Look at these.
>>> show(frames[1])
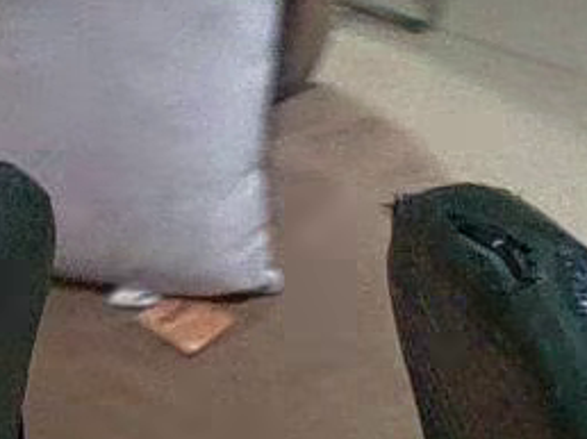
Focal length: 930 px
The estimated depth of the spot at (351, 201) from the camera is 73.5 centimeters.
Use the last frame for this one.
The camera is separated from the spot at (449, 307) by 8.6 centimeters.
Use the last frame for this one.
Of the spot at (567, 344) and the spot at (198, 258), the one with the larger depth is the spot at (198, 258).
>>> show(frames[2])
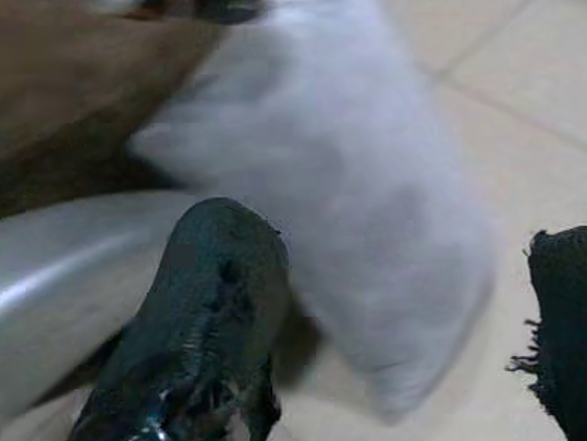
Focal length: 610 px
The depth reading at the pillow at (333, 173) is 49.2 centimeters.
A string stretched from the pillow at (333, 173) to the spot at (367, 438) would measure 30.7 centimeters.
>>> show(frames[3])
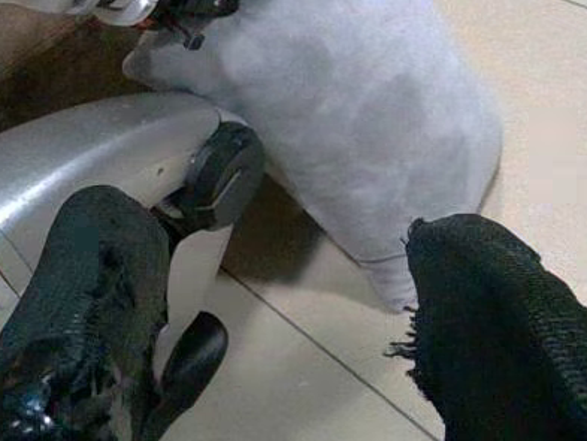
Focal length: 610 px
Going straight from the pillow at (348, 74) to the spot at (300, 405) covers 36.6 centimeters.
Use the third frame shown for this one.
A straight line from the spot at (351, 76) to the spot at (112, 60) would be 19.6 centimeters long.
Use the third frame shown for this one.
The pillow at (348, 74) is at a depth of 47.2 centimeters.
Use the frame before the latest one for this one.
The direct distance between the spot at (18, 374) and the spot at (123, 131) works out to 20.2 centimeters.
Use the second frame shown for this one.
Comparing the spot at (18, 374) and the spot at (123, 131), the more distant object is the spot at (123, 131).
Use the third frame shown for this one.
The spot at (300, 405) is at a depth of 66.5 centimeters.
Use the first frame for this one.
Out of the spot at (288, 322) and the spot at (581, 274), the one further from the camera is the spot at (288, 322).
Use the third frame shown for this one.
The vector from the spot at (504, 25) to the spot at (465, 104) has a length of 30.5 centimeters.
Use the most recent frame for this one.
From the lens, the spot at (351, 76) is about 47.5 centimeters away.
